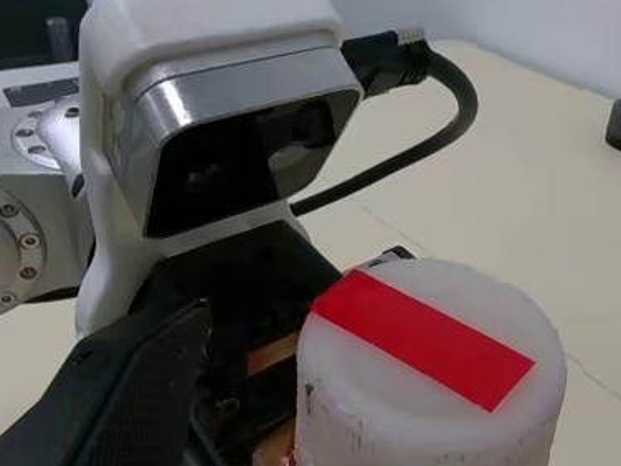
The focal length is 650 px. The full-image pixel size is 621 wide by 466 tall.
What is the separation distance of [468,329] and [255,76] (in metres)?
0.056

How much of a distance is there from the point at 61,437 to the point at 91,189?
8.6 centimetres

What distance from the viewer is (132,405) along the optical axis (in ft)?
0.241

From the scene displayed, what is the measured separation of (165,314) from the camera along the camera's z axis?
0.297ft

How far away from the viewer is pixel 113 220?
0.143 m

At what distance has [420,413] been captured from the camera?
84 millimetres

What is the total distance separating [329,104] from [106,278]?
7.1 centimetres

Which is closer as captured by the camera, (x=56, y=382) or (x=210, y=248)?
(x=56, y=382)

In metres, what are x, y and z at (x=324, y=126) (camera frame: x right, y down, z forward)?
(0.003, -0.021, 0.131)

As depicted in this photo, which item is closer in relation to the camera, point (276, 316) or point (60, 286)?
point (276, 316)

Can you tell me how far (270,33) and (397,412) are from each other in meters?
0.069

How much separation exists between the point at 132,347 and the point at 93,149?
2.63 inches

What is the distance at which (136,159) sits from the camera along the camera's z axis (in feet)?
0.388

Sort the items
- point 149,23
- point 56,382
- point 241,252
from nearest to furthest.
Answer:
1. point 56,382
2. point 149,23
3. point 241,252

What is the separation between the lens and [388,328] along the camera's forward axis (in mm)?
97

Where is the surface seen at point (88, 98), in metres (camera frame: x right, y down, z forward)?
(-0.041, -0.025, 0.125)

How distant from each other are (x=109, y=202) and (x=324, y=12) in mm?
58

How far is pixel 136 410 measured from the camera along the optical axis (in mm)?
74

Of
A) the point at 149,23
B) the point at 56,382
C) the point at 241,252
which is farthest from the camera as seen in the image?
the point at 241,252

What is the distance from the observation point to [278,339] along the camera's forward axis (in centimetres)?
14.1

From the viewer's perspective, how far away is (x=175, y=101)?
10.8cm

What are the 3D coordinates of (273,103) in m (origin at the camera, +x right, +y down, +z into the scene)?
(-0.006, -0.022, 0.113)

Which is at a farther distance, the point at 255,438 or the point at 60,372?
the point at 255,438
